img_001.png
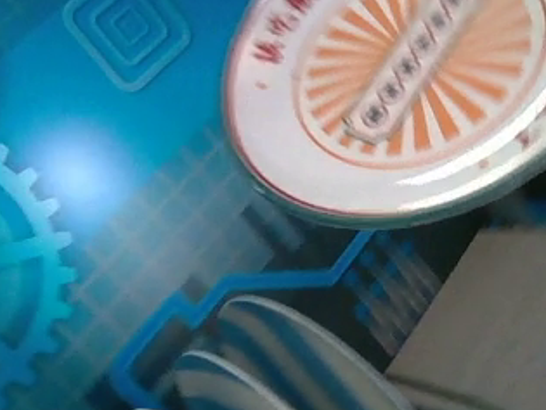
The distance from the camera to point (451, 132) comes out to 295 mm.
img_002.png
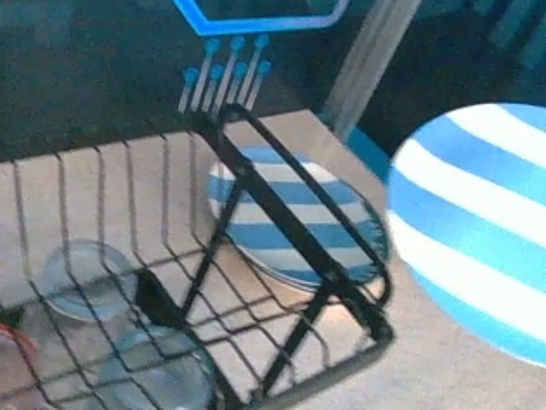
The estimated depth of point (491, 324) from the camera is 380 mm.
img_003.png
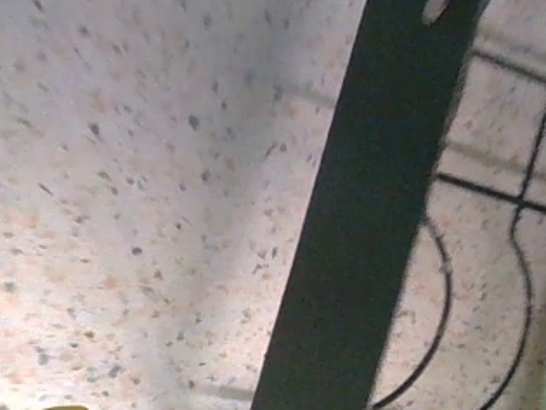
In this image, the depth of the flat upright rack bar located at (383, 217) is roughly 145 mm.
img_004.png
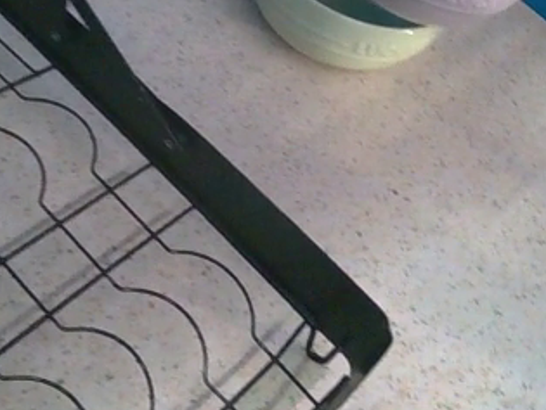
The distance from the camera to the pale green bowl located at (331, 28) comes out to 454 mm.
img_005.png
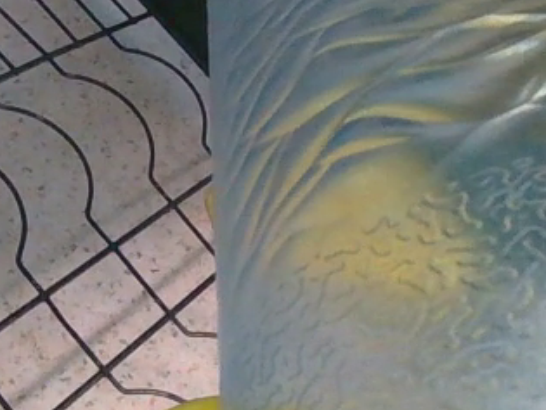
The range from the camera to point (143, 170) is 328 mm.
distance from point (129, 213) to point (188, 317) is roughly 56 mm
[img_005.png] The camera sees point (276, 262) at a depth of 73 mm.
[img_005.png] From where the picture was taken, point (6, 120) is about 307 mm away.
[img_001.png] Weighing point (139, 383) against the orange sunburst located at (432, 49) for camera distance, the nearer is the orange sunburst located at (432, 49).
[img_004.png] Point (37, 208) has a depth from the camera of 375 mm.
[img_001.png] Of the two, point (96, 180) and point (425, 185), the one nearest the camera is point (425, 185).
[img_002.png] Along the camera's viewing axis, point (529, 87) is 793 mm out.
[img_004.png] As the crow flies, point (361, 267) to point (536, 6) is 387 mm.
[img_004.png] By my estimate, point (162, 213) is 398 mm from the camera.
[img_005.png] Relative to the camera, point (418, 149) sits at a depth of 70 mm.
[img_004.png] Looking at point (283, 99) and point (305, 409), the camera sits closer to point (305, 409).
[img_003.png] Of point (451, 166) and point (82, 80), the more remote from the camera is point (451, 166).
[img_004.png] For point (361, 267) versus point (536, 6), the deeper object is point (536, 6).
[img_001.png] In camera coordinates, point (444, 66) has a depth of 313 mm.
